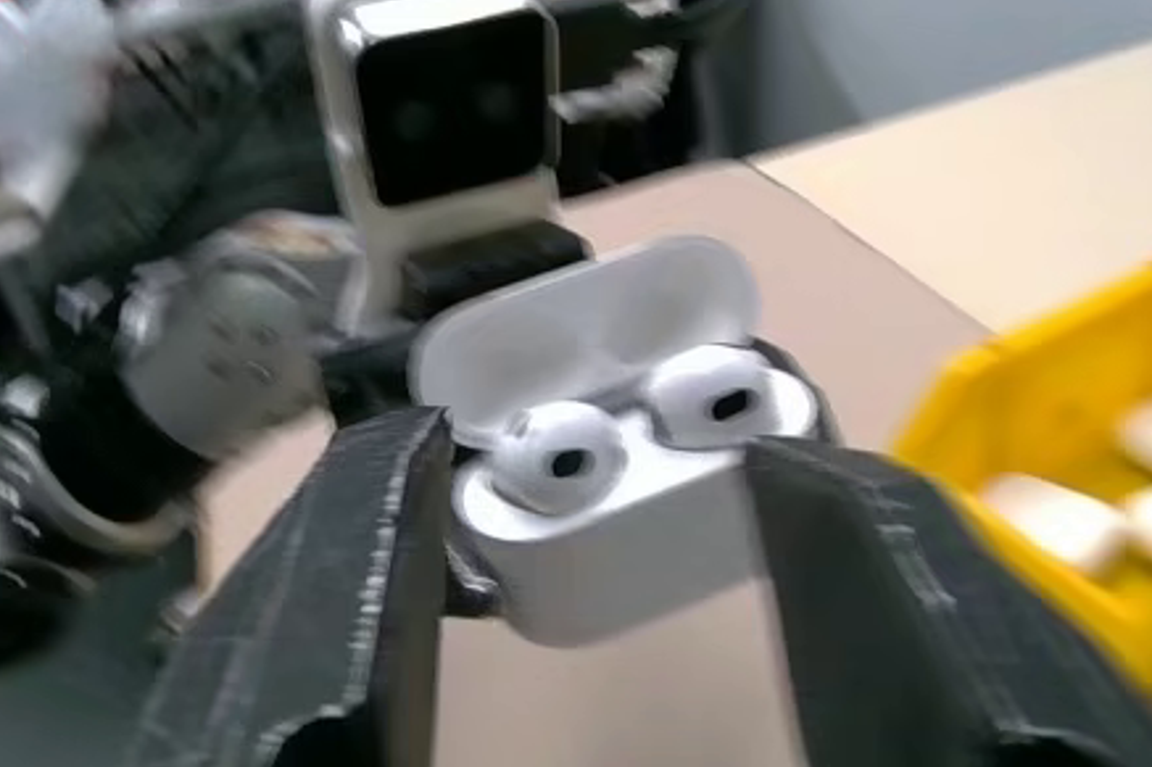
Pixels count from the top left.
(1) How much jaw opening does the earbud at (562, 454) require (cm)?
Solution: 1.5 centimetres
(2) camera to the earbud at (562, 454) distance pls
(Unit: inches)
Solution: Close to 5.4 inches.
